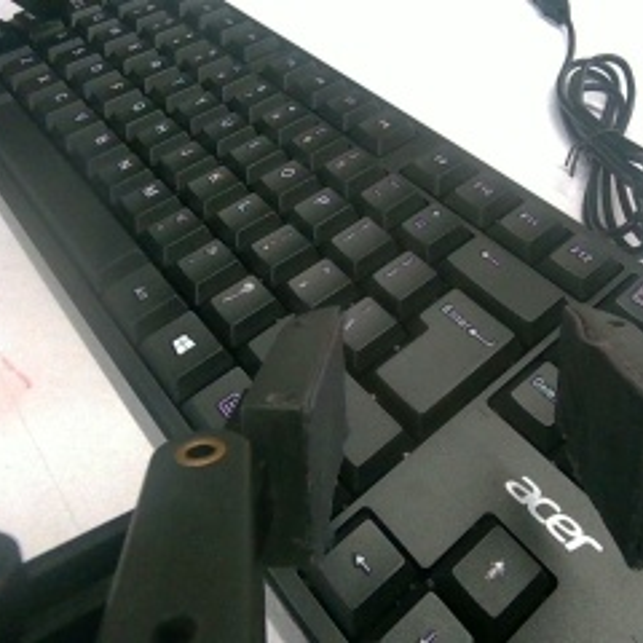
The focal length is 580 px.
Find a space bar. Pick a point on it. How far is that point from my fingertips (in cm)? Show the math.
Where the fingertips would meet: pixel (446, 354), depth ≈ 11.2 cm
Space bar: pixel (100, 247), depth ≈ 17.3 cm
Forward = object depth - fingertip depth = 17.3 - 11.2 = 6.1 cm
Right of the fingertips ≈ -9.8 cm
Down from the fingertips ≈ -2.8 cm
Straight-line distance = sqrt(forward^2 + right^2 + down^2) = sqrt(6.1^2 + (-9.8)^2 + (-2.8)^2) = 11.9 cm
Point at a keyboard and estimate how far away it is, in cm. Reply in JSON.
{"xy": [234, 196], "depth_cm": 18.3}
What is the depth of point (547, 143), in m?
0.232
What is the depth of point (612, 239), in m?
0.185
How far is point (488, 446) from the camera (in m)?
0.134
